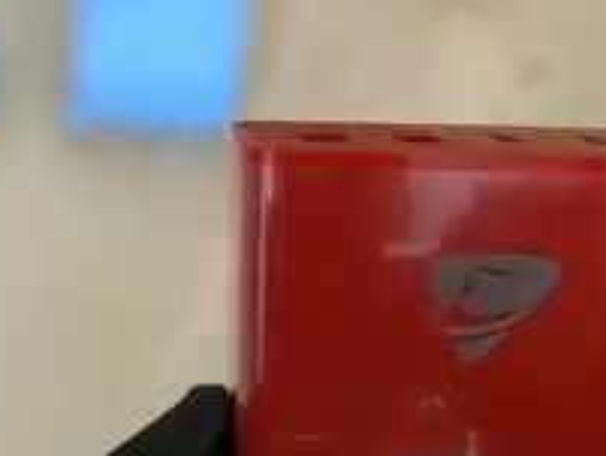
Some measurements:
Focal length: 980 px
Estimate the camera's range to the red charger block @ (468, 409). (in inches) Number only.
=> 3.6
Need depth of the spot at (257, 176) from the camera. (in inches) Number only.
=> 3.4
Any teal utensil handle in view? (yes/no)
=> no
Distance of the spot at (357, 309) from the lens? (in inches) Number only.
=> 3.5
